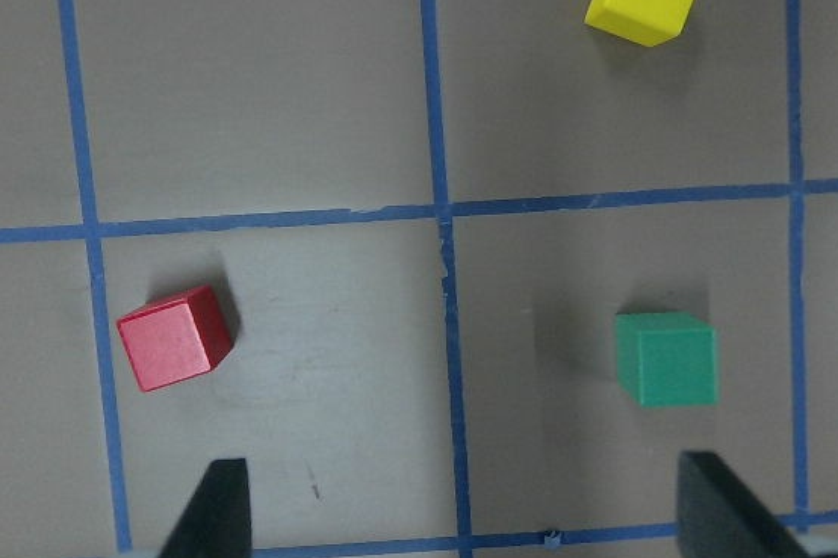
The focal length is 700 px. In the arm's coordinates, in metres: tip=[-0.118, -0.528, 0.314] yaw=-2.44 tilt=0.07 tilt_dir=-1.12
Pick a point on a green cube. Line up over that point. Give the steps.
Green cube: at (666, 348)
Going straight down, the gripper lands at: (417, 280)
Offset right in the picture ≈ 0.152 m
Offset up in the picture ≈ -0.038 m
Picture right, in the arm's axes = (cos(yaw), sin(yaw)) = (cos(-2.44), sin(-2.44)) = (-0.764, -0.645)
Picture up, in the arm's axes = (-sin(yaw), cos(yaw)) = (0.645, -0.764)
Move = offset right × picture right + offset up × picture up = 0.152 × (-0.764, -0.645) + (-0.038) × (0.645, -0.764) = (-0.141, -0.069) m
Target = tip + move = (-0.118, -0.528) + (-0.141, -0.069) = (-0.259, -0.597) m
Length of the move = √((-0.141)² + (-0.069)²) = 0.157 m
Already lined up (within 0.02 m)? 0.157 ≥ 0.02, so no
